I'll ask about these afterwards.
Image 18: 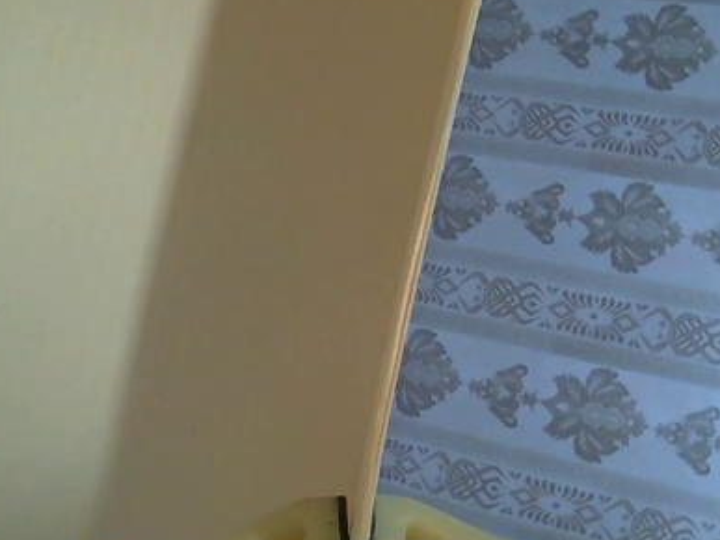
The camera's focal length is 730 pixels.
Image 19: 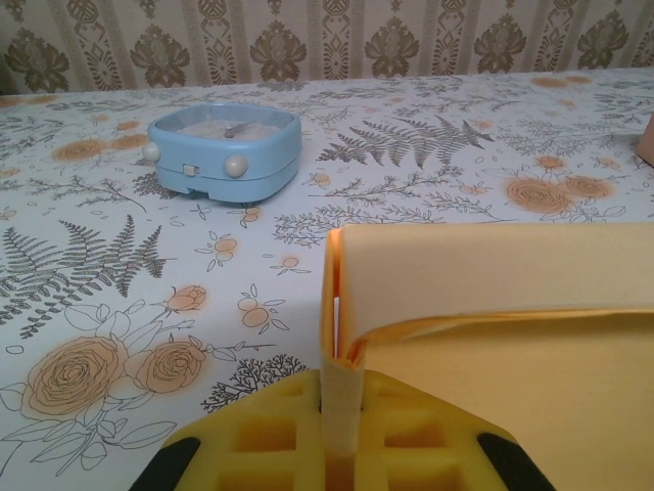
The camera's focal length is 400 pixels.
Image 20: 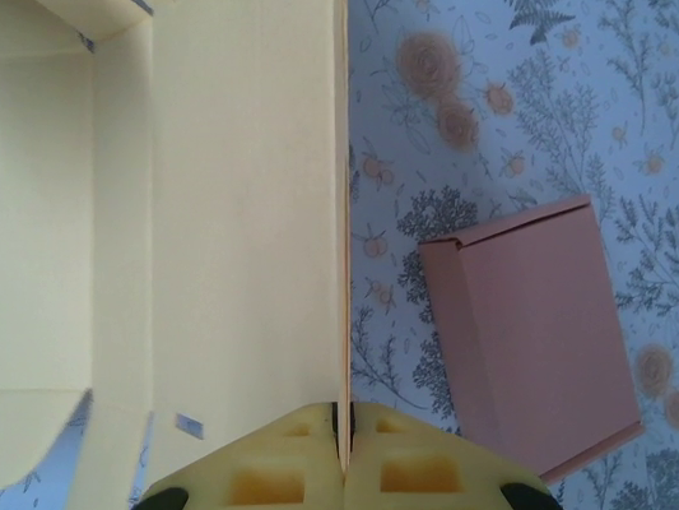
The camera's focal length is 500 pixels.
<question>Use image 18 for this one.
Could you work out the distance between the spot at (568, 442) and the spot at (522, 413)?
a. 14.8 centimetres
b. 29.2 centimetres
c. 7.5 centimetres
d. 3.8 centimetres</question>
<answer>d. 3.8 centimetres</answer>
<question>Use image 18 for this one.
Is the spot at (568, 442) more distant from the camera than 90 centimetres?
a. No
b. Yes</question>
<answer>a. No</answer>
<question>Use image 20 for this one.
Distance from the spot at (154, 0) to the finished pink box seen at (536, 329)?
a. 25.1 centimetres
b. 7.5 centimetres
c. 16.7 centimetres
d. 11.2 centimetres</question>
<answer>a. 25.1 centimetres</answer>
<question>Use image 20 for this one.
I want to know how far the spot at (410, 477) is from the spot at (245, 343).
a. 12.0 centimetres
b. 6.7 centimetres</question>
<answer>b. 6.7 centimetres</answer>
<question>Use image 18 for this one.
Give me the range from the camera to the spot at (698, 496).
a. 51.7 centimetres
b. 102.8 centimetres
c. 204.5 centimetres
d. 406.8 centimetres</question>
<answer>a. 51.7 centimetres</answer>
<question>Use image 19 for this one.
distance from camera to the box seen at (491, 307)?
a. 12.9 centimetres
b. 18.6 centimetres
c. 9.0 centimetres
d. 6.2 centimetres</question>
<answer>d. 6.2 centimetres</answer>
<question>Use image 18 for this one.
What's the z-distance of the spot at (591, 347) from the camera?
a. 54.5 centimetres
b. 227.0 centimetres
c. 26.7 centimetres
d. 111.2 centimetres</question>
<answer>a. 54.5 centimetres</answer>
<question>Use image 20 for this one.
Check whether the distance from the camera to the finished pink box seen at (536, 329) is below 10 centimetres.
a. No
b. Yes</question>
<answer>a. No</answer>
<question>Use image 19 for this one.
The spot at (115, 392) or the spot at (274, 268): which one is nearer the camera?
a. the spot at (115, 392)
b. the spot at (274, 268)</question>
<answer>a. the spot at (115, 392)</answer>
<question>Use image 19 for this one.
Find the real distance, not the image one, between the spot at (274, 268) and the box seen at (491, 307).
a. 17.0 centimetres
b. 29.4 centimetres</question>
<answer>a. 17.0 centimetres</answer>
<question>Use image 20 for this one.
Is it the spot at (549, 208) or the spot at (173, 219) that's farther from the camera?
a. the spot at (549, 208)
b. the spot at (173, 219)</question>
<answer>a. the spot at (549, 208)</answer>
